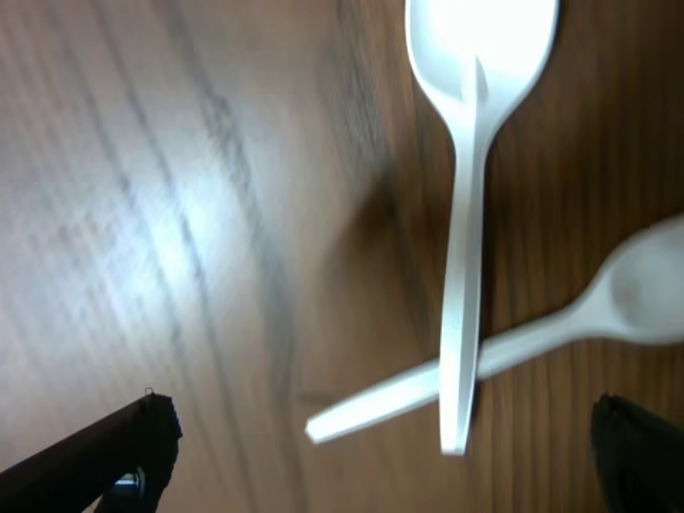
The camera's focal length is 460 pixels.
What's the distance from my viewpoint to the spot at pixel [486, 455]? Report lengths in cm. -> The distance between the lens and the spot at pixel [486, 455] is 16.7 cm.
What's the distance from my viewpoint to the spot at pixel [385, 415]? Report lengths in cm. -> The distance between the lens and the spot at pixel [385, 415] is 16.5 cm.
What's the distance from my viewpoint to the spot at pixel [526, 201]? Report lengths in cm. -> The distance between the lens and the spot at pixel [526, 201] is 13.6 cm.
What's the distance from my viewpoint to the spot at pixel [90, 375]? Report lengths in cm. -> The distance between the lens and the spot at pixel [90, 375] is 17.1 cm.
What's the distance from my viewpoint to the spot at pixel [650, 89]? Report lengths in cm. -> The distance between the lens and the spot at pixel [650, 89] is 12.2 cm.
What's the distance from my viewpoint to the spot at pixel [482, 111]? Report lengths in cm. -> The distance between the lens and the spot at pixel [482, 111] is 12.3 cm.
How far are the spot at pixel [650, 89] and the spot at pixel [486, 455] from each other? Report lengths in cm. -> Straight-line distance, the spot at pixel [650, 89] to the spot at pixel [486, 455]: 13.3 cm.
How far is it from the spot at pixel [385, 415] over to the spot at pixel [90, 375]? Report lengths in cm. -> From the spot at pixel [385, 415] to the spot at pixel [90, 375] it is 10.6 cm.
